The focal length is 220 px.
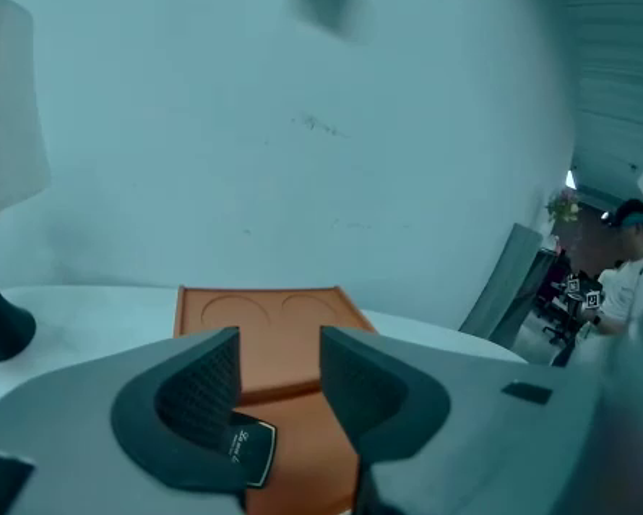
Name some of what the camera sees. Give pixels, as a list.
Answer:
- small black case [246, 449]

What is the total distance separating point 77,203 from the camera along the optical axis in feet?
0.636

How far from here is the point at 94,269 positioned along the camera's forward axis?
0.251 meters

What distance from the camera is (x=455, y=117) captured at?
15.82 inches

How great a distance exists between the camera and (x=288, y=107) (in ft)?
0.865

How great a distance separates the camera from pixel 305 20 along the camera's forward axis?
20.4cm

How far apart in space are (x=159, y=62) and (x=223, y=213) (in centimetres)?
23.3

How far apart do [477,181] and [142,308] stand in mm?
806

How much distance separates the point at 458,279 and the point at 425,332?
1.255 ft

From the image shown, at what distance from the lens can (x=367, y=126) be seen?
12.99 inches

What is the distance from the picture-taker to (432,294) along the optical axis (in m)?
0.696

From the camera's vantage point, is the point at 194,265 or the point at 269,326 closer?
the point at 269,326

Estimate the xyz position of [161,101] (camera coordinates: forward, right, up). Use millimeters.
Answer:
(189, -201, 197)

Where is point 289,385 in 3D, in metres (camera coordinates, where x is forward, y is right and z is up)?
(0.207, -0.028, -0.129)

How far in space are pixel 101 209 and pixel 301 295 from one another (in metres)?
0.330

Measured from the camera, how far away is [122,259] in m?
0.266

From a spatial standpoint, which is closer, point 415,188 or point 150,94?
point 150,94

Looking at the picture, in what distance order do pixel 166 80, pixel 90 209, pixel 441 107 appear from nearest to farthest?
1. pixel 166 80
2. pixel 90 209
3. pixel 441 107
